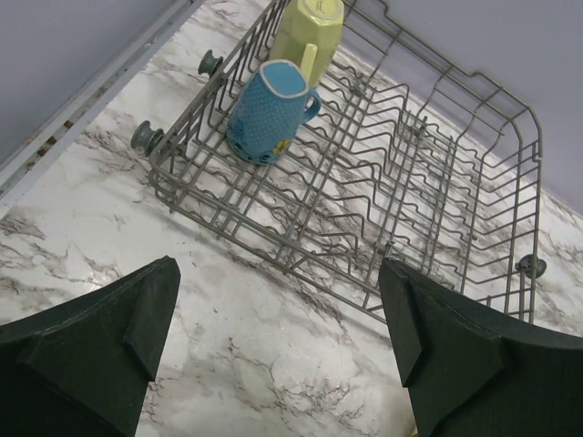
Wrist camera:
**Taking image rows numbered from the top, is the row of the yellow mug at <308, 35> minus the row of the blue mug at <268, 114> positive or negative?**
Negative

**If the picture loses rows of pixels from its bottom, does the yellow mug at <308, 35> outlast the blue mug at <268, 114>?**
Yes

